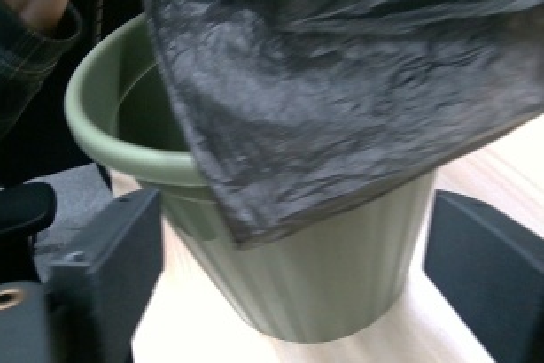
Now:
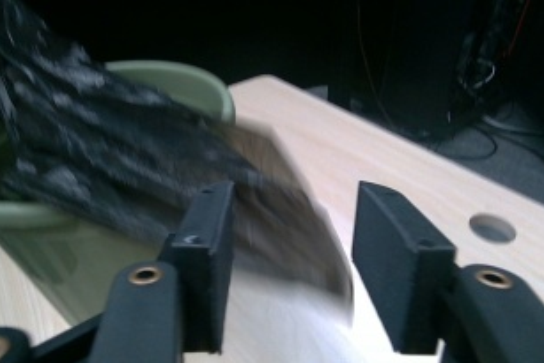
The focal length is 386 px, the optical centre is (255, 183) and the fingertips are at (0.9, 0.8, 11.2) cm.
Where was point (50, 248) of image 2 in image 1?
[212, 208]
